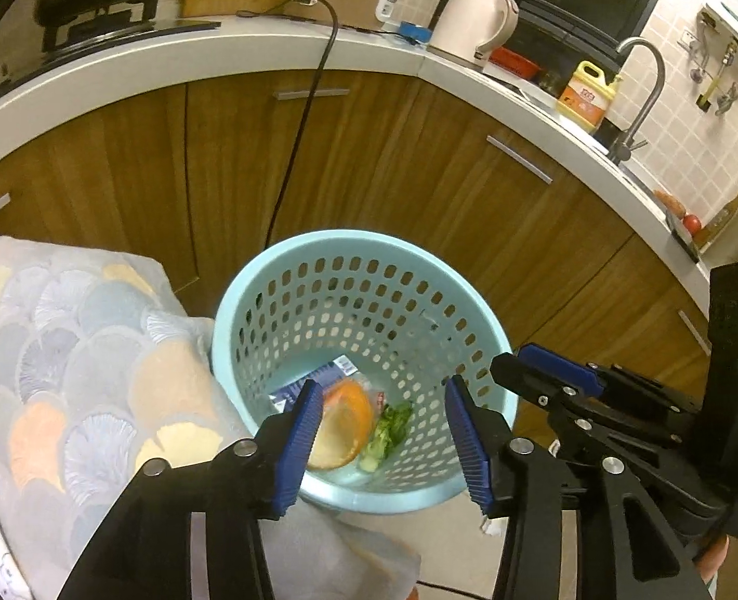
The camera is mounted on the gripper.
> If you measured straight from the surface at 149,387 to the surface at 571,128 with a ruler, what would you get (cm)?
About 103.9 cm
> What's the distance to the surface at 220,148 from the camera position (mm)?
About 361 mm
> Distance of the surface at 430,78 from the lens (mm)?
About 503 mm
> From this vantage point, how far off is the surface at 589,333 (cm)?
About 54.9 cm
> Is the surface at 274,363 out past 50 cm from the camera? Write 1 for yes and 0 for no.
0
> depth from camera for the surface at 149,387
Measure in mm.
About 130 mm
